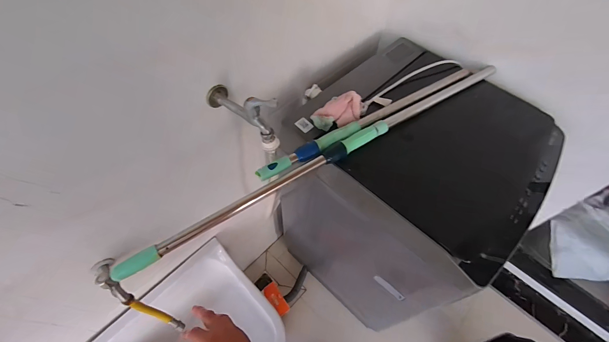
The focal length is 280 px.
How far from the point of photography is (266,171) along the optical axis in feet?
1.763

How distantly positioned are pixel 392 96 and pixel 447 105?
132 millimetres

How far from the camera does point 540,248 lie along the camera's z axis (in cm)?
126.1

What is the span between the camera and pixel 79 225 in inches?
23.37

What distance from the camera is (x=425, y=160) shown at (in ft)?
2.040

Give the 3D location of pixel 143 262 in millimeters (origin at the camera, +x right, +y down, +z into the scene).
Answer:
(-263, 149, 456)

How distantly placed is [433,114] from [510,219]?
0.898ft

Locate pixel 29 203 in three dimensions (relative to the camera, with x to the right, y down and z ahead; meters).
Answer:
(-0.484, 0.057, 0.492)

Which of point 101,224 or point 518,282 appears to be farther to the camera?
point 518,282

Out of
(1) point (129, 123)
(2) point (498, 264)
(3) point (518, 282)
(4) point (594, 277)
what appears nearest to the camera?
(2) point (498, 264)

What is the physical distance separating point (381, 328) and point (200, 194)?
3.060ft

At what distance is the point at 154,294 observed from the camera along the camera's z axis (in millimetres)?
796

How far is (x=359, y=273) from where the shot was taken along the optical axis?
4.166 ft

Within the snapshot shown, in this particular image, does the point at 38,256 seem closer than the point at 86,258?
Yes

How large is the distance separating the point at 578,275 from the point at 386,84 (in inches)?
46.82

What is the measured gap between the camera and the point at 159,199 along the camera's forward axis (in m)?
0.719

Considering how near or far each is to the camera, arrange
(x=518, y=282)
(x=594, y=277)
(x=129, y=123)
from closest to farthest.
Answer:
1. (x=129, y=123)
2. (x=594, y=277)
3. (x=518, y=282)

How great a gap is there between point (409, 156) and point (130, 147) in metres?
0.622

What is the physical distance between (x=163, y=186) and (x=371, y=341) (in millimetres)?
1020

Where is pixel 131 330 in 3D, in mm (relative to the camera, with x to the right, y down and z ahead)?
(-472, 435, 761)

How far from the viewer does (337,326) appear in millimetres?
1202

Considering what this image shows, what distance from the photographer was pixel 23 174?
1.509 feet

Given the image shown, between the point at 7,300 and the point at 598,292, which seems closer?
the point at 7,300
